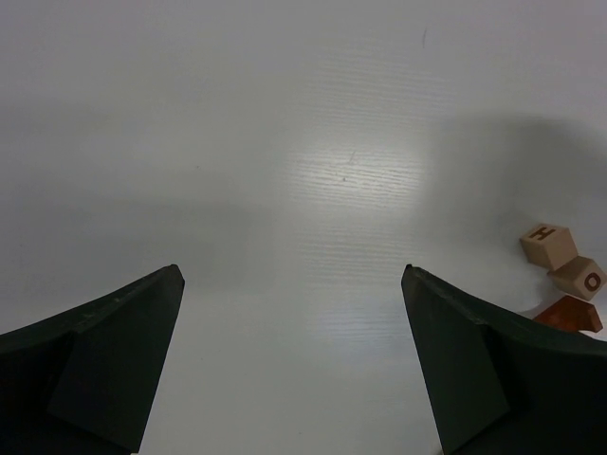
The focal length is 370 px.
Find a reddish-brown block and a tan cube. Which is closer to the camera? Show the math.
Reddish-brown block: at (570, 315), depth ≈ 36.4 cm
Tan cube: at (548, 245), depth ≈ 32.8 cm
Comparison: 32.8 < 36.4
Answer: tan cube
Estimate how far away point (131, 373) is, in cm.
10.6
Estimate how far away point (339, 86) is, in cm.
29.6
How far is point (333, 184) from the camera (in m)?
0.308
